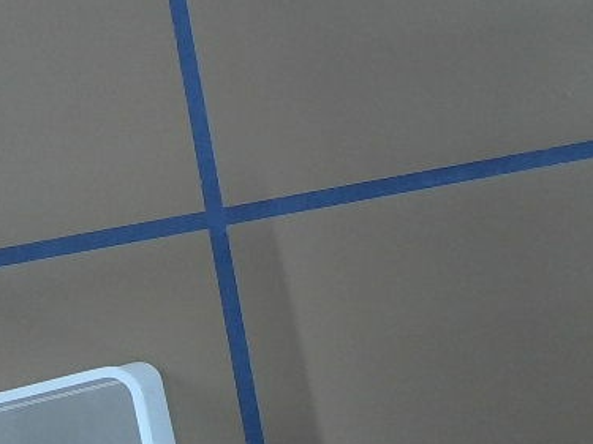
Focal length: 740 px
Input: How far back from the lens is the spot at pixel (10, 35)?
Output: 41.1 centimeters.
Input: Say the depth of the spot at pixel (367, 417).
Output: 40.4 centimeters.
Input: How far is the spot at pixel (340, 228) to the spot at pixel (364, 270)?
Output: 2.7 centimeters.
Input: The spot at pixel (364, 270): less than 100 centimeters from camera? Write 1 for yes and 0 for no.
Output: 1
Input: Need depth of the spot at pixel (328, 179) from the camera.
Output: 41.2 centimeters.
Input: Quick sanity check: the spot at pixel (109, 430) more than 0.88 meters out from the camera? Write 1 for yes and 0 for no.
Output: 0
